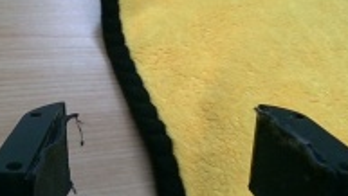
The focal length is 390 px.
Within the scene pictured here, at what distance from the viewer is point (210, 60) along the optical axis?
0.196m

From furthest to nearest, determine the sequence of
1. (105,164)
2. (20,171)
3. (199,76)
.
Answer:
1. (199,76)
2. (105,164)
3. (20,171)

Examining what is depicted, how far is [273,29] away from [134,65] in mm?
89

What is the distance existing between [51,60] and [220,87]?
0.078 metres

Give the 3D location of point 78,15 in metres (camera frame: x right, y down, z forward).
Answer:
(-0.050, -0.043, 0.201)

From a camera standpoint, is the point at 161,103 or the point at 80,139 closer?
the point at 80,139

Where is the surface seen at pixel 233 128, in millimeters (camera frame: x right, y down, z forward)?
(24, 13, 170)

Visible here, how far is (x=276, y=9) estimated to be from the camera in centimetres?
24.1

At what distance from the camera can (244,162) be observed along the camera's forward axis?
0.517ft

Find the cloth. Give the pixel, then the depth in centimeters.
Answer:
[325, 29], 24.0 centimeters

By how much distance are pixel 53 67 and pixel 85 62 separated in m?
0.015

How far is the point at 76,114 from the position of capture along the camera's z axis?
155 millimetres

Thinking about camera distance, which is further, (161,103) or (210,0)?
(210,0)

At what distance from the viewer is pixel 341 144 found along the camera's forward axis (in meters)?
0.087

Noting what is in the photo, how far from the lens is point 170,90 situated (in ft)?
0.576

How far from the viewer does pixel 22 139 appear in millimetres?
80

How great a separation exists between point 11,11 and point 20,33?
0.018 meters

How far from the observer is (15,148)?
0.077 meters
